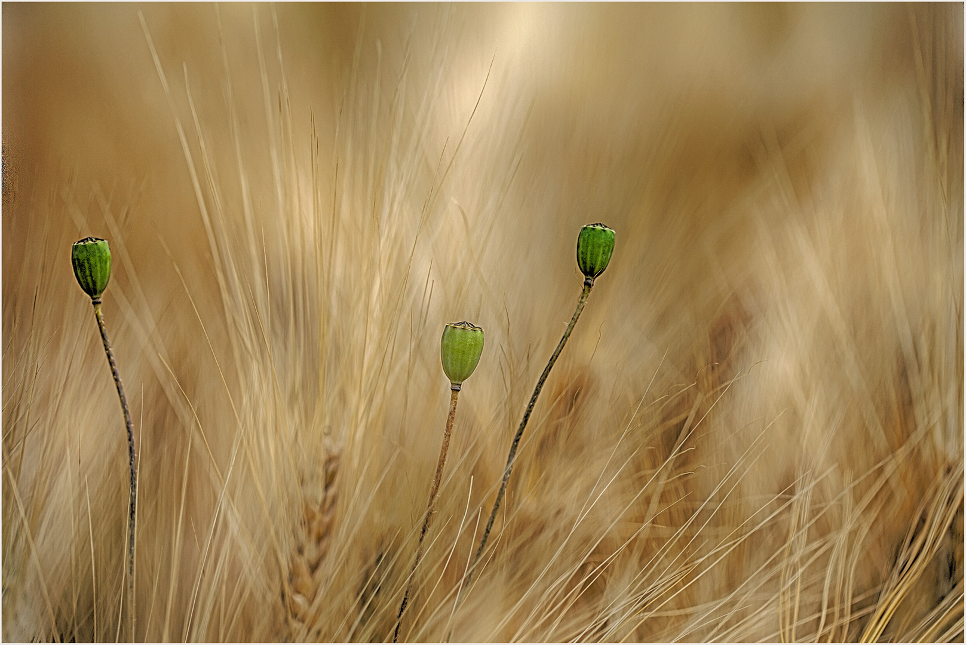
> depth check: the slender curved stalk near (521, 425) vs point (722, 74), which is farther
point (722, 74)
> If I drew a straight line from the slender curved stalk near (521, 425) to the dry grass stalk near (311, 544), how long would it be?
~9.7 cm
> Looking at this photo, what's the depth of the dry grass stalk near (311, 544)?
~23.6 cm
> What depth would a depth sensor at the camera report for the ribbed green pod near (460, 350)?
~17.3 cm
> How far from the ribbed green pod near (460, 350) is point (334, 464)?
~8.8 cm
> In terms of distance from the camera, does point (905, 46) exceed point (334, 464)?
yes
